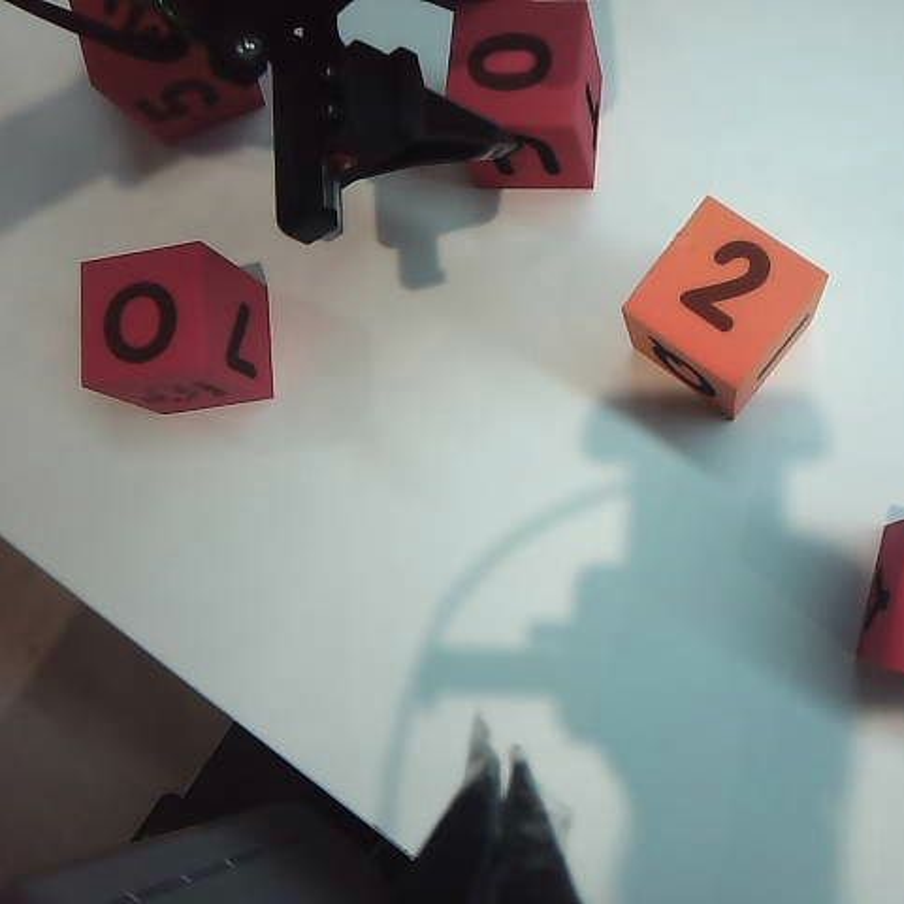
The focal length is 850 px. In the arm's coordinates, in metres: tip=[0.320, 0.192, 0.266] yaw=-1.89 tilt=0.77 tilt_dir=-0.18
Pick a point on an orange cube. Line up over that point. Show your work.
Orange cube: pixel (718, 309)
Where the gripper would land: (649, 679)
Gap right in the picture ≈ 0.027 m
Gap up in the picture ≈ 0.126 m
Picture right, in the arm's axes = (cos(yaw), sin(yaw)) = (cos(-1.89), sin(-1.89)) = (-0.314, -0.949)
Picture up, in the arm's axes = (-sin(yaw), cos(yaw)) = (0.949, -0.314)
Move = gap right × picture right + gap up × picture up = 0.027 × (-0.314, -0.949) + 0.126 × (0.949, -0.314) = (0.111, -0.065) m
New position = tip + move = (0.320, 0.192) + (0.111, -0.065) = (0.431, 0.127) m
Length of the move = √(0.111² + (-0.065)²) = 0.129 m
Lined up already (within 0.02 m)? 0.129 ≥ 0.02, so no
